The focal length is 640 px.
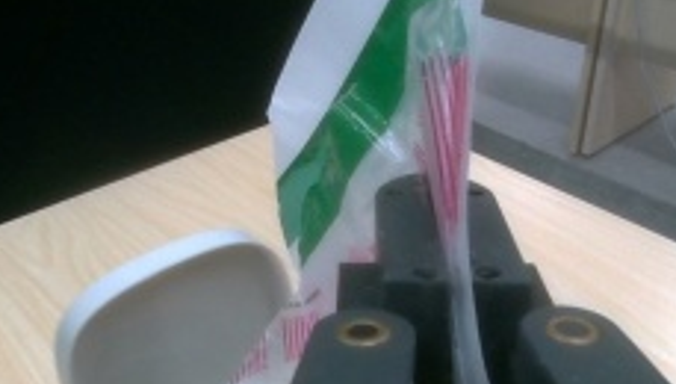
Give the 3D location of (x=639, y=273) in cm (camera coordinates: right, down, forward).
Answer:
(21.5, 5.8, 44.8)

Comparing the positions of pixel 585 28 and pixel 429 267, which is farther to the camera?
pixel 585 28

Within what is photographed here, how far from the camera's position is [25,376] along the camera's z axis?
39.1 cm

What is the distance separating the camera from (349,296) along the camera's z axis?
86 millimetres

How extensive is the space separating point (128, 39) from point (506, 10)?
4.565ft

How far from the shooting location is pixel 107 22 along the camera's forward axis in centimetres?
80.3

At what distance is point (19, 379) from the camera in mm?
390

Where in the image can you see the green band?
[355,116]

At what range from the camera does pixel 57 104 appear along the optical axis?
0.805 meters

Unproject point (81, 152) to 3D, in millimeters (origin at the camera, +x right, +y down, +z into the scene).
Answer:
(-331, -52, 845)

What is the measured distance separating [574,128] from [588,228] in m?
1.497

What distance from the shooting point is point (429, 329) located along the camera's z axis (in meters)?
0.080

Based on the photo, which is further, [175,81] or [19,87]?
[175,81]

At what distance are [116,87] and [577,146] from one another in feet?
4.771

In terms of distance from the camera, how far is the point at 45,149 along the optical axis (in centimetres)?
81.6

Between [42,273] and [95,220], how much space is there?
2.58 inches

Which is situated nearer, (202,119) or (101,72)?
(101,72)

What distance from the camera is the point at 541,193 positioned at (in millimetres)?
538
